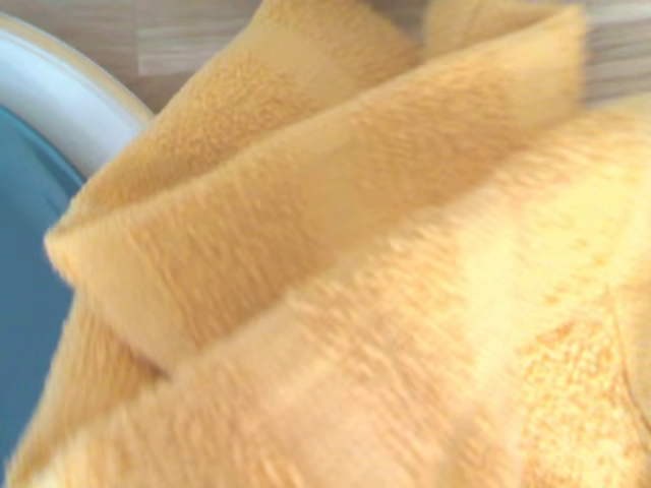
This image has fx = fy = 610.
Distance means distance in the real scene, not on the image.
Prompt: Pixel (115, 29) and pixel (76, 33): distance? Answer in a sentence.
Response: In the real scene, pixel (115, 29) and pixel (76, 33) are separated by 1.2cm, point to point.

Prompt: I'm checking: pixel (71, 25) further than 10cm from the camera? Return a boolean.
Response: true

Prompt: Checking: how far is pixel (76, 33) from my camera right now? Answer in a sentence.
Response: Pixel (76, 33) has a depth from the camera of 18.8cm.

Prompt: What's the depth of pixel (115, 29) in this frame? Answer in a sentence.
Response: Looking through the camera, pixel (115, 29) is about 18.7cm away.

